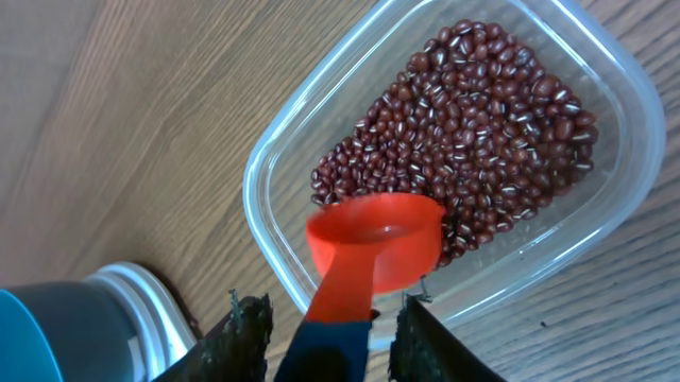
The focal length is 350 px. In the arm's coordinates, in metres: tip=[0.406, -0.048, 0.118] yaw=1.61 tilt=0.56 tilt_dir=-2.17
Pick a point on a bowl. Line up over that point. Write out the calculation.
Bowl: pixel (579, 53)
Spot straight below the gripper: (433, 227)
Gap right in the image: about 0.059 m
Gap up in the image: about 0.077 m
Image right, in the arm's axes = (cos(yaw), sin(yaw)) = (cos(1.61), sin(1.61)) = (-0.039, 0.999)
Image up, in the arm's axes = (-sin(yaw), cos(yaw)) = (-0.999, -0.039)
Move = gap right * image right + gap up * image up = 0.059 * (-0.039, 0.999) + 0.077 * (-0.999, -0.039) = (-0.079, 0.056) m
New position = tip + move = (0.406, -0.048) + (-0.079, 0.056) = (0.327, 0.008) m
Length of the move = sqrt((-0.079)^2 + 0.056^2) = 0.097 m
Lined up before the move (within 0.02 m)? 0.097 >= 0.02, so no
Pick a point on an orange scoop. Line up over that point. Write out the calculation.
Orange scoop: pixel (374, 233)
Spot straight below the gripper: (433, 227)
Gap right in the image: about -0.015 m
Gap up in the image: about 0.007 m
Image right, in the arm's axes = (cos(yaw), sin(yaw)) = (cos(1.61), sin(1.61)) = (-0.039, 0.999)
Image up, in the arm's axes = (-sin(yaw), cos(yaw)) = (-0.999, -0.039)
Move = gap right * image right + gap up * image up = -0.015 * (-0.039, 0.999) + 0.007 * (-0.999, -0.039) = (-0.006, -0.015) m
New position = tip + move = (0.406, -0.048) + (-0.006, -0.015) = (0.400, -0.063) m
Length of the move = sqrt((-0.006)^2 + (-0.015)^2) = 0.016 m
Lined up before the move (within 0.02 m)? 0.016 < 0.02, so yes
